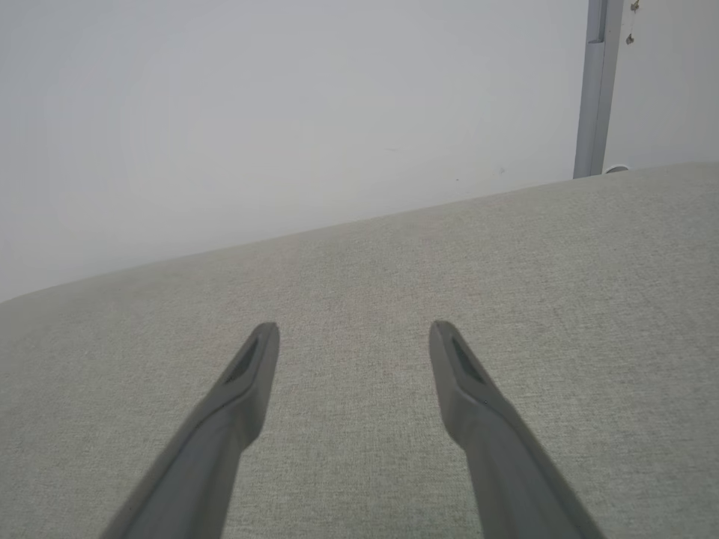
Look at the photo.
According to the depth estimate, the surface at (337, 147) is 54.4 cm from the camera.
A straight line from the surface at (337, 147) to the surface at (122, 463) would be 45.2 cm long.
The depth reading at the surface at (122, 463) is 23.3 cm.
